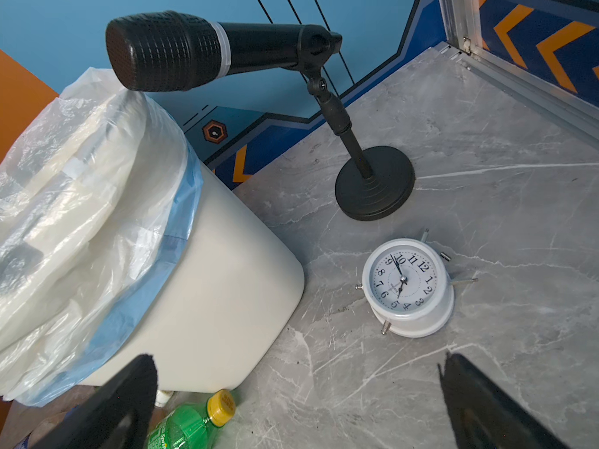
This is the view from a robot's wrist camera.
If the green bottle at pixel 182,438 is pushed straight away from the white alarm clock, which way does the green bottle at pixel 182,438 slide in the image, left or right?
left
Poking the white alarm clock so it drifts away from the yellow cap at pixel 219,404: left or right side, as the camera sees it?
left
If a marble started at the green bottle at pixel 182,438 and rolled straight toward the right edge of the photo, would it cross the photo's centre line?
yes
